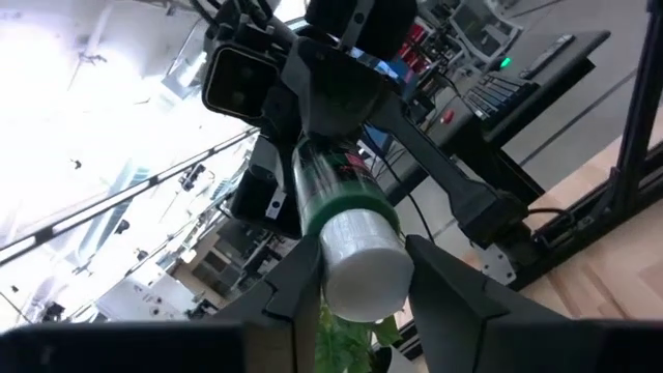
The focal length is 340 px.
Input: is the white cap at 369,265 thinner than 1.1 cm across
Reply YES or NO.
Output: NO
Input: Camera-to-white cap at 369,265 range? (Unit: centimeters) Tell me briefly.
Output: Somewhere near 8.9 cm.
